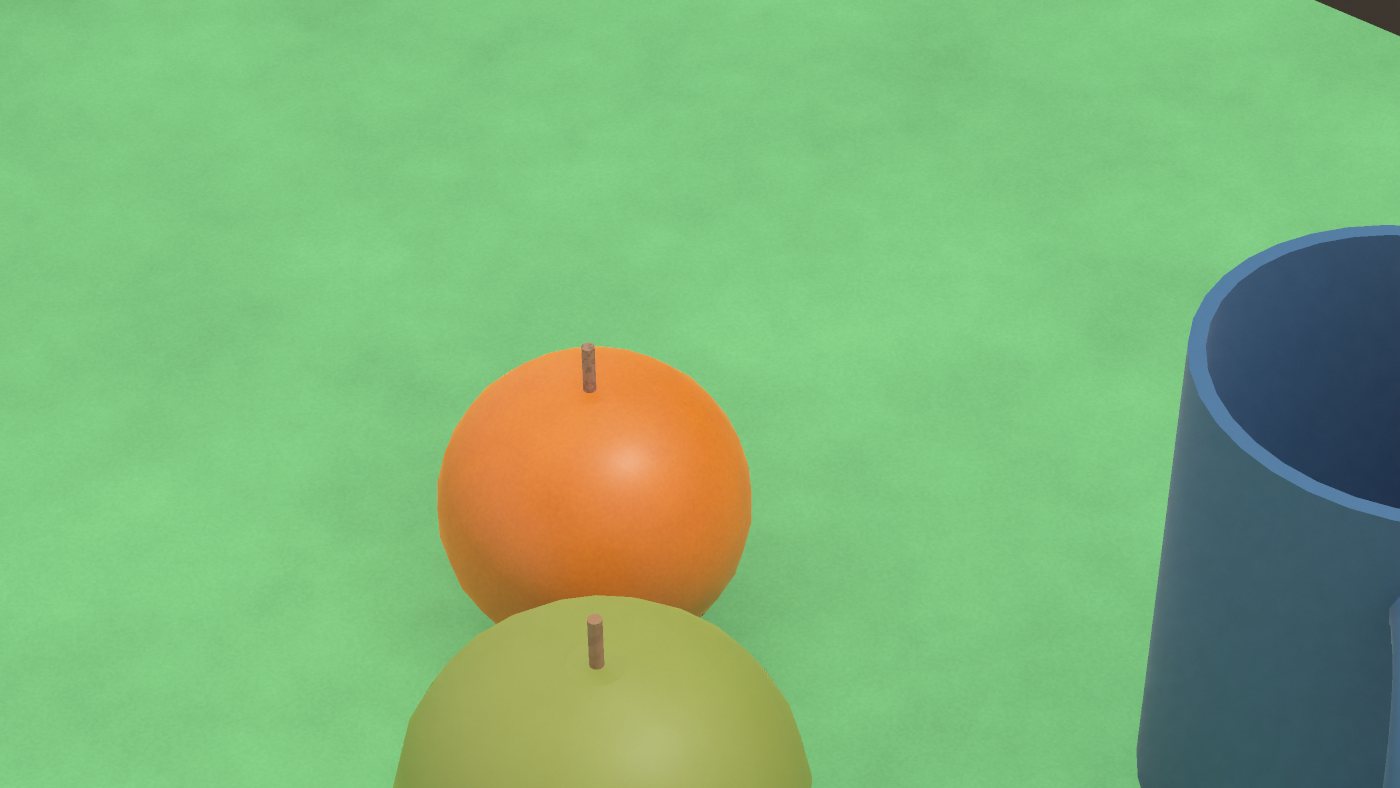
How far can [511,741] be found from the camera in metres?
0.456

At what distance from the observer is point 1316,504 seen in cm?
44.6

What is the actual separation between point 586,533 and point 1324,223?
232 mm

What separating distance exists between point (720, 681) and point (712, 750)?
1.4 centimetres

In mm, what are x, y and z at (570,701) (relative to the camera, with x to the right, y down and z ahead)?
(-21, 50, 458)

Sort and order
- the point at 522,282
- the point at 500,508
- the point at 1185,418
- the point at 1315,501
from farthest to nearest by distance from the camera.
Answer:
the point at 522,282, the point at 500,508, the point at 1185,418, the point at 1315,501

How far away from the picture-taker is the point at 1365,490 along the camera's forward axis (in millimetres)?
536

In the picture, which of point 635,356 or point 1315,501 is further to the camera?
point 635,356

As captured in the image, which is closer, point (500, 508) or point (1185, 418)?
point (1185, 418)

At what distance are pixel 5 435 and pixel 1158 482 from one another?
0.247 m

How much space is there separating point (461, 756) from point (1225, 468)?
0.132m

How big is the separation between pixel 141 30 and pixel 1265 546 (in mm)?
386

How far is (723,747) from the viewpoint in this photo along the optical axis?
1.504 ft

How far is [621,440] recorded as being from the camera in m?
0.525

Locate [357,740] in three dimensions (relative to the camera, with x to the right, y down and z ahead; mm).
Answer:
(-65, 66, 541)

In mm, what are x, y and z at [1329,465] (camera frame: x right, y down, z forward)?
(118, 13, 532)

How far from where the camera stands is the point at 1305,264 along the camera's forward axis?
19.61 inches

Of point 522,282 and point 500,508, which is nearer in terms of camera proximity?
point 500,508

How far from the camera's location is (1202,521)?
47.3 cm

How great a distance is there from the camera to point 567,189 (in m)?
0.681

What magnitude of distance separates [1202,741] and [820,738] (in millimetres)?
79

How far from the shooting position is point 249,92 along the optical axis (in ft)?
2.347

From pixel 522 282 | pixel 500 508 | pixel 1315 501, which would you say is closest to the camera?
pixel 1315 501
